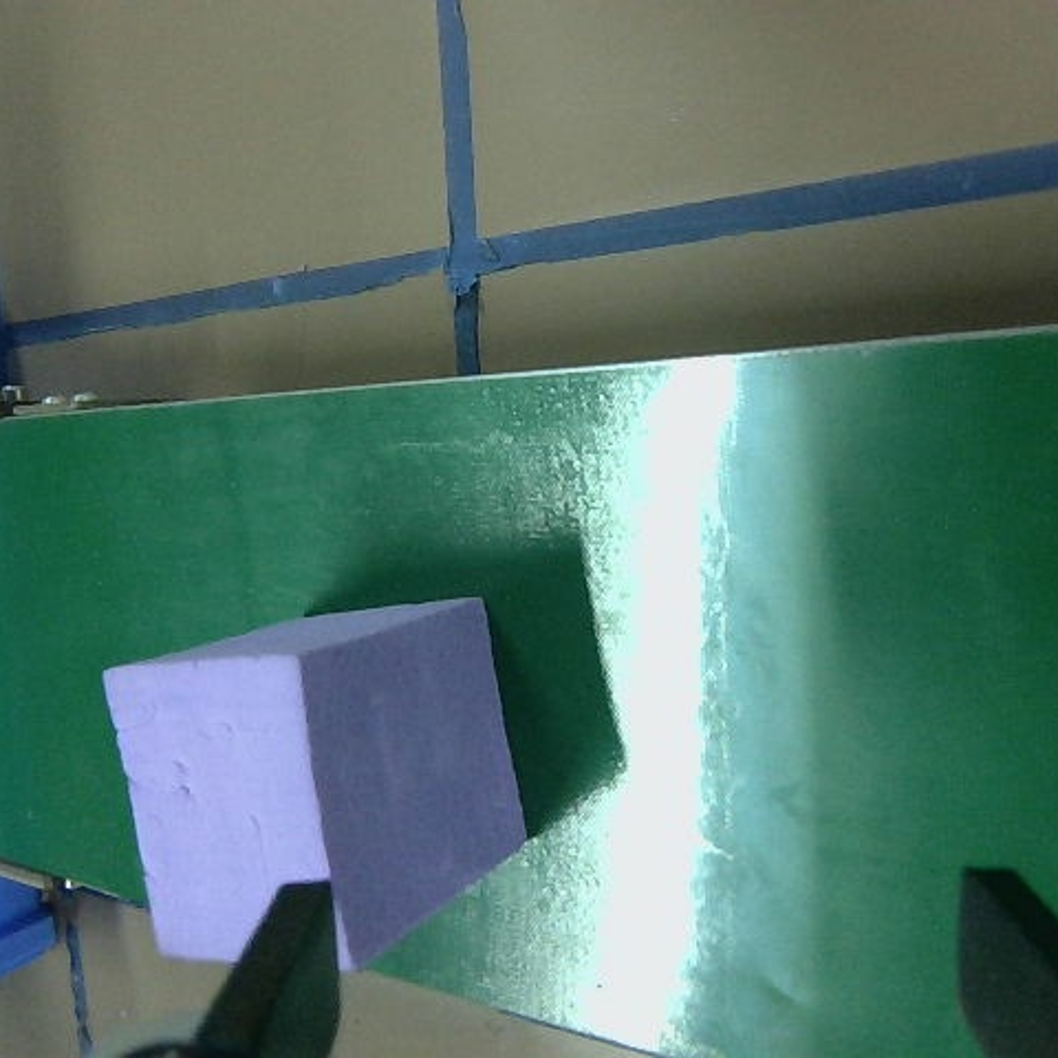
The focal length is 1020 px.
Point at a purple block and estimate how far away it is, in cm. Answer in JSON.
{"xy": [331, 748], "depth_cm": 19.1}
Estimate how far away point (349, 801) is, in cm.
19.3
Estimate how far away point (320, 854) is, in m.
0.187
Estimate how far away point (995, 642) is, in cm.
18.1
